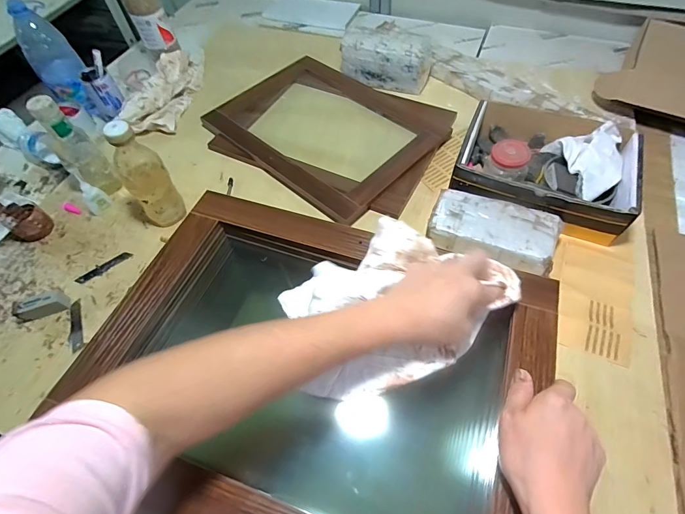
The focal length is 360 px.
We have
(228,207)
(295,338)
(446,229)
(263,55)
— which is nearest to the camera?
(295,338)

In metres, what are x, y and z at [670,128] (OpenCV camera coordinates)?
(0.774, -0.303, 0.854)

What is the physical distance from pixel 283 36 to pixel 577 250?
94.8 centimetres

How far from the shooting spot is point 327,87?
3.198ft

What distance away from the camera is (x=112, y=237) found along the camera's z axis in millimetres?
723

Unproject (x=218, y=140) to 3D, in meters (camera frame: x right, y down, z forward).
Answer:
(-0.286, -0.267, 0.853)

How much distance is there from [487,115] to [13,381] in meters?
0.990

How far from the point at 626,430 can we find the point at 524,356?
0.851 feet

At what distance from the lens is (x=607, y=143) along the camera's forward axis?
2.251 feet

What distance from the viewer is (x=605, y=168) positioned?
2.201 feet

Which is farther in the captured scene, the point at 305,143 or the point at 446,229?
the point at 305,143

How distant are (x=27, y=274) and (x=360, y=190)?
0.641 metres

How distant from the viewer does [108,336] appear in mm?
402

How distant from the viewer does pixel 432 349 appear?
365 millimetres

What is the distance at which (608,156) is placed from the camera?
67.8cm

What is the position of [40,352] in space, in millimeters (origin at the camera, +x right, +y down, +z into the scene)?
(-486, 155, 591)

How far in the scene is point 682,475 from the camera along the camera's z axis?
1.532 feet

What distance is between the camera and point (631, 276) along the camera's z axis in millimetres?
616

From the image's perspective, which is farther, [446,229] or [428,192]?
[428,192]

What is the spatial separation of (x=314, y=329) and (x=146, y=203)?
1.690ft

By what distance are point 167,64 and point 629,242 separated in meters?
1.078

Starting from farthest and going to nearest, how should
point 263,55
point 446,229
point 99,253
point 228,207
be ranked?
point 263,55 > point 99,253 > point 446,229 > point 228,207
